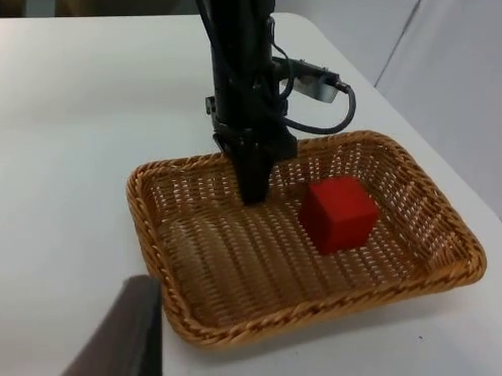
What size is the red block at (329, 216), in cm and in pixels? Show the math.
Physical size ≈ 7.5 cm
Opposite edges: (301, 223), (375, 205)
Apparent size = √((375 - 301)² + (223 - 205)²) = 76 px
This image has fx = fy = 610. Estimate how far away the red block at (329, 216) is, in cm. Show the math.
Distance from the camera = focal length × physical size / apparent size = 610 × 7.5 / 76 = 60.2 cm
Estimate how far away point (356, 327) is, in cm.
59.2
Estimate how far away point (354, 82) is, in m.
0.929
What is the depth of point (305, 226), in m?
0.641
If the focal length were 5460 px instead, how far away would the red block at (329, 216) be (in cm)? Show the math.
Distance from the camera = focal length × physical size / apparent size = 5460 × 7.5 / 76 = 538.8 cm
